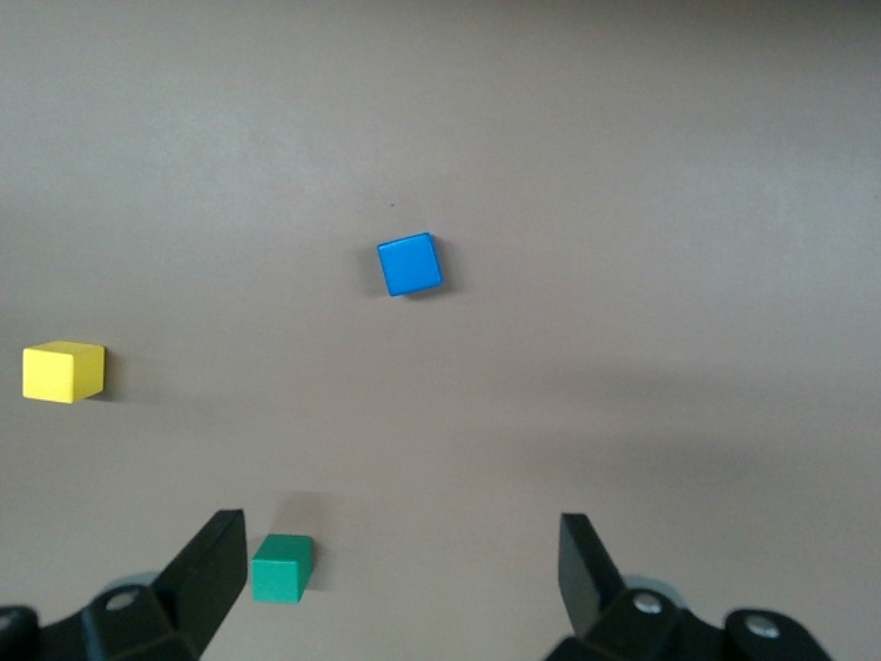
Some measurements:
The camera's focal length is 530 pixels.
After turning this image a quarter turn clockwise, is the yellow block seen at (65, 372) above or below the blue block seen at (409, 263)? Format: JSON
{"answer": "above"}
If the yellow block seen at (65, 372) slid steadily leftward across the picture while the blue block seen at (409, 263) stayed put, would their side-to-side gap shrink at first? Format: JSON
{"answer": "no"}
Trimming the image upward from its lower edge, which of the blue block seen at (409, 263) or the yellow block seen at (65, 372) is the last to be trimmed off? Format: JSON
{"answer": "the blue block"}
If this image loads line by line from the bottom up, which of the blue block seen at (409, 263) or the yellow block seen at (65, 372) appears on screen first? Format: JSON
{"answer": "the yellow block"}
